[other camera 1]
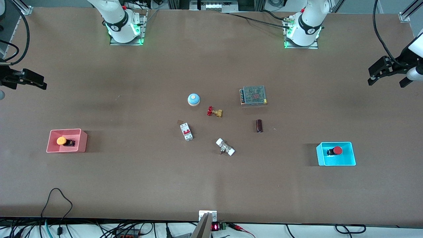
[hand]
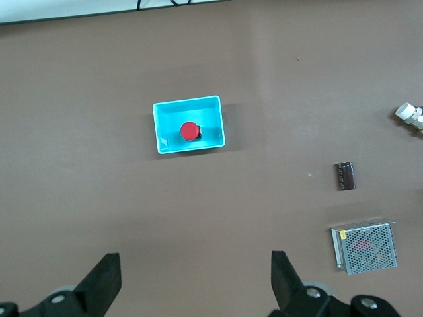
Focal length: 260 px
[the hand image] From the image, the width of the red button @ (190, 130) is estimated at 4.1 centimetres.
